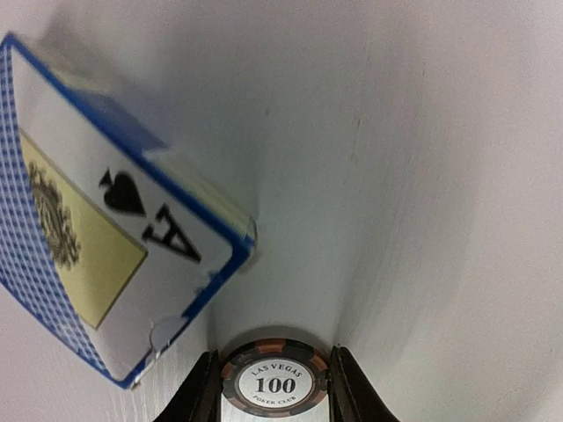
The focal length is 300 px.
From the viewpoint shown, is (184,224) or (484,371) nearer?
(184,224)

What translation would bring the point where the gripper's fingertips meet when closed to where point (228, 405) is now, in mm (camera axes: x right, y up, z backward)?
(-17, -23, -6)

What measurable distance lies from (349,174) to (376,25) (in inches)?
1.77

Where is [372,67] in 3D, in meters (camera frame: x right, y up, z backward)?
(0.027, 0.041, -0.075)

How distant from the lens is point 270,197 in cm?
8.3

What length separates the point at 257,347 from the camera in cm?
9.0

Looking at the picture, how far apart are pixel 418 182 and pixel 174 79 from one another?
7.6 centimetres

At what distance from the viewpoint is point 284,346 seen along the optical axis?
90mm

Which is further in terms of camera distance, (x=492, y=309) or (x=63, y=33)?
(x=492, y=309)

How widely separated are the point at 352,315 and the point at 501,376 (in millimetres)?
102

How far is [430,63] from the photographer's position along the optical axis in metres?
0.07

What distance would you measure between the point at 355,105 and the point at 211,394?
92 millimetres

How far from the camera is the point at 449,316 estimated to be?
0.310ft

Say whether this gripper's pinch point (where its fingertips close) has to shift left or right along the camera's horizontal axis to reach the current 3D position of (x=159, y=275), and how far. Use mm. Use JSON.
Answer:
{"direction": "left", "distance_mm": 26}

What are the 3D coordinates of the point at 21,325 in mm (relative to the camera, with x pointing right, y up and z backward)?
(-110, -49, -93)

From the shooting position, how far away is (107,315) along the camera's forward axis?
0.219 ft

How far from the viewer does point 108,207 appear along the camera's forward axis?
0.199ft

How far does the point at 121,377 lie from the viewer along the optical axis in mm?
73

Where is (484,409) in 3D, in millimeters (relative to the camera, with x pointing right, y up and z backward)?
(113, -107, -112)

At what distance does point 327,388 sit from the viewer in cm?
9.3

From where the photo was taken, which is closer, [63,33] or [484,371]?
[63,33]

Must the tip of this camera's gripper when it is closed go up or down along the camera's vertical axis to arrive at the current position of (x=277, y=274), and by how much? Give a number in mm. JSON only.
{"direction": "up", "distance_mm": 33}

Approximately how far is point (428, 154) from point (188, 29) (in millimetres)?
78

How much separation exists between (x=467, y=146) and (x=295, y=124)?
5.5 cm

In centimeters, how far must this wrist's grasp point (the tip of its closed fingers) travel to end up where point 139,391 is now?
5.9
